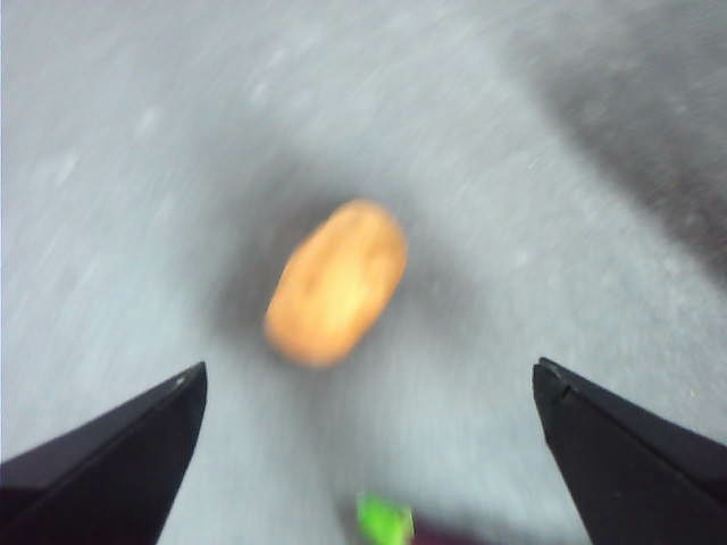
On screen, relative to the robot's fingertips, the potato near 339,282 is higher.
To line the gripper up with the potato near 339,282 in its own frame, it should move 1.8 cm left and 2.9 cm down.
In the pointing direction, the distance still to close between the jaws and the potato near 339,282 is 14.2 cm.
